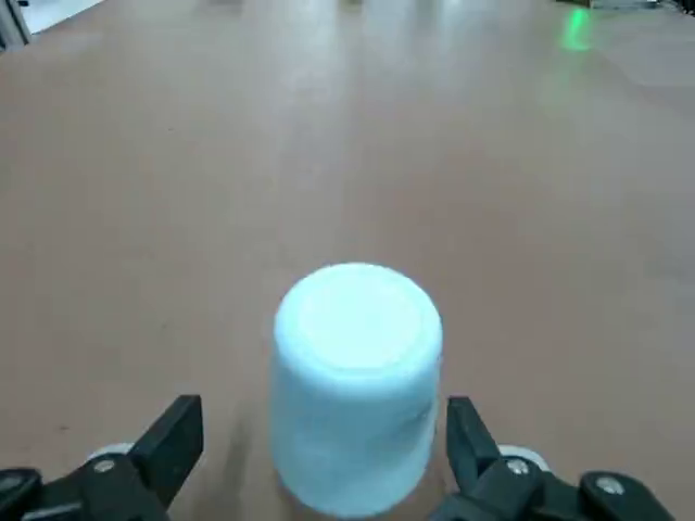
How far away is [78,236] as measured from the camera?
29.2 cm

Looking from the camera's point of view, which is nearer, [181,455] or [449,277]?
[181,455]

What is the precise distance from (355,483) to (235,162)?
0.978 ft

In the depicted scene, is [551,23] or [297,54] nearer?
[297,54]

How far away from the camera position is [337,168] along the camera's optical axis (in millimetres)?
369

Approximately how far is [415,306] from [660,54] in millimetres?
762

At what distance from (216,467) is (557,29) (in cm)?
86.6

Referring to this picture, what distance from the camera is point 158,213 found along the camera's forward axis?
0.314 meters

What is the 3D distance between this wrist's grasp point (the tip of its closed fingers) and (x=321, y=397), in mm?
31

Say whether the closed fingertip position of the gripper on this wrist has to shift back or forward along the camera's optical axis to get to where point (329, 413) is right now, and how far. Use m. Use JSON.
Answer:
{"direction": "back", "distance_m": 0.027}

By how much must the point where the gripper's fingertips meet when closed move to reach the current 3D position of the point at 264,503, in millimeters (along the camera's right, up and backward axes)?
(-27, -48, -18)

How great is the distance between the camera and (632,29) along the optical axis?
75.7 centimetres

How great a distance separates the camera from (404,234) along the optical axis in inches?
12.04

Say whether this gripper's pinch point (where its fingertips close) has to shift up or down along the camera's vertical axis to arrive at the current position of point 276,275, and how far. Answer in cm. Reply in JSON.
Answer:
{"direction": "up", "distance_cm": 4.5}

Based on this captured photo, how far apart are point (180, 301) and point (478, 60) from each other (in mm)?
550

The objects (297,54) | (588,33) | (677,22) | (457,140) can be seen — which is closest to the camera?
(457,140)

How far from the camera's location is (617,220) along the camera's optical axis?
12.88 inches

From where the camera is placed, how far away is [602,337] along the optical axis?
0.244m

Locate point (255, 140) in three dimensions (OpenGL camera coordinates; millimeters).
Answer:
(-89, 120, -402)

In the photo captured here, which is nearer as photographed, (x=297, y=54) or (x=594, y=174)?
(x=594, y=174)

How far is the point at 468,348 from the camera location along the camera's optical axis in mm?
235

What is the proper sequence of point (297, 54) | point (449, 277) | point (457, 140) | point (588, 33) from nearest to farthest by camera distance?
1. point (449, 277)
2. point (457, 140)
3. point (297, 54)
4. point (588, 33)

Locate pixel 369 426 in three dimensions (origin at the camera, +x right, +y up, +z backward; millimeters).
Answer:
(6, -50, -132)

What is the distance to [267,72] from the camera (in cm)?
53.5

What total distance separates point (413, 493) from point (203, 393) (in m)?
0.110

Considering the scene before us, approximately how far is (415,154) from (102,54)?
46.9 cm

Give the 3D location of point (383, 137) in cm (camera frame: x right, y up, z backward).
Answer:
(3.4, 12.7, -41.4)
